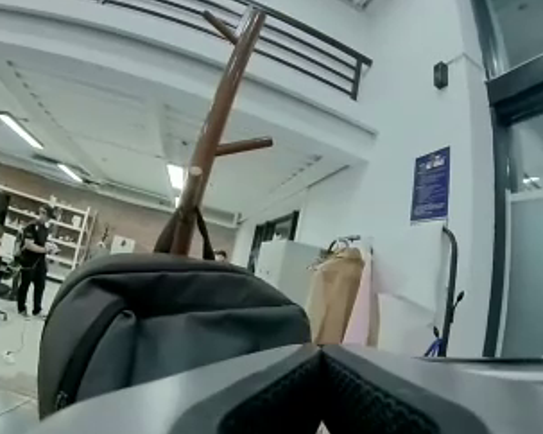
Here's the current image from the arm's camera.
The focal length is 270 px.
Give a pixel on any bag, and its distance along the optical axis in metres.
(165, 312), 0.26 m

Depth to the surface at (527, 130), please. Answer in metres. Just the number.
1.24

